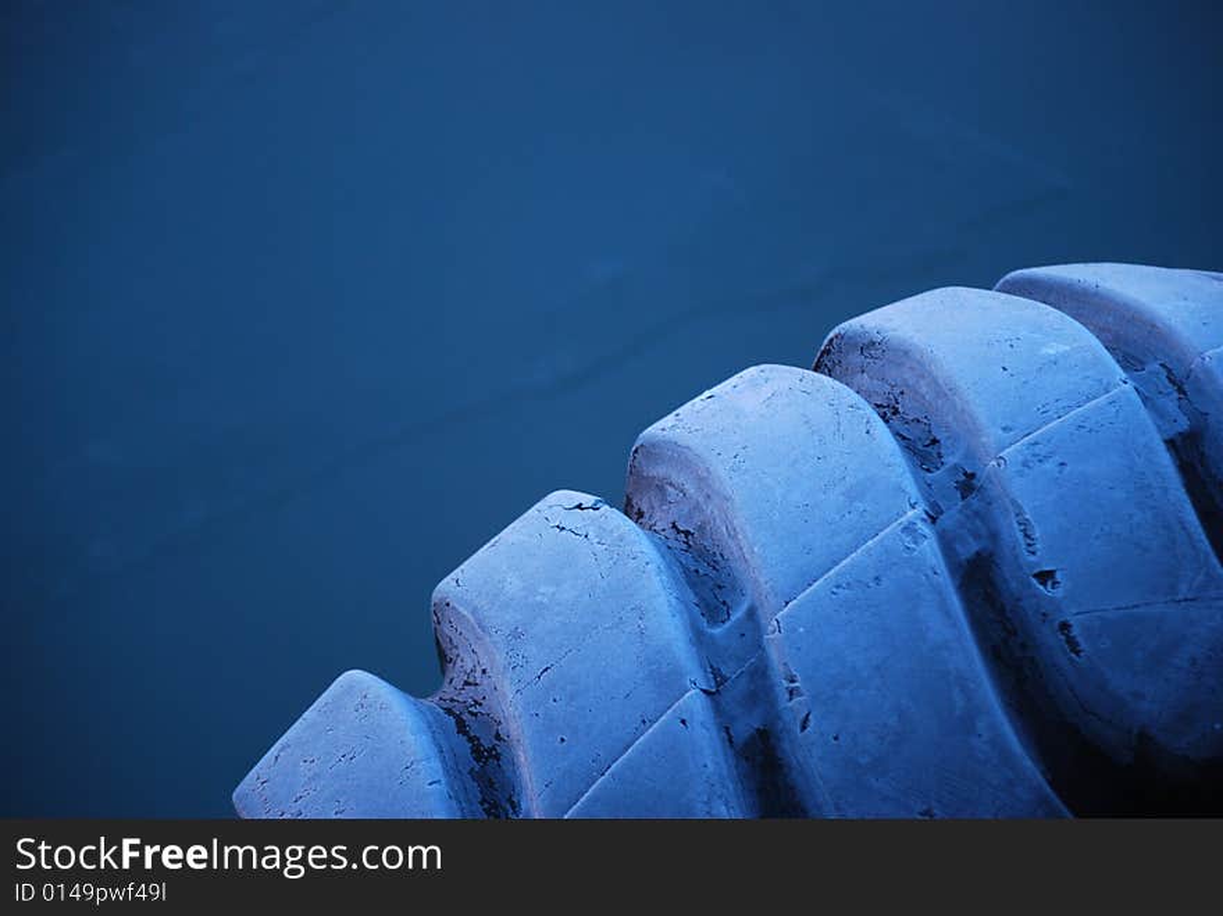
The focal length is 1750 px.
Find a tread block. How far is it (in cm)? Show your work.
Location: (831, 599)
Edges: (710, 391), (961, 812)
Apparent size = sqrt((961 - 710)^2 + (812 - 391)^2) = 490 px
Physical size: about 28.0 cm
Depth = focal length * physical size / apparent size = 1750 * 28.0 / 490 = 100.0 cm
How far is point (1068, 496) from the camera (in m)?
1.019
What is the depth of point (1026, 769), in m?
0.994
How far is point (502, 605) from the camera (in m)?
1.061
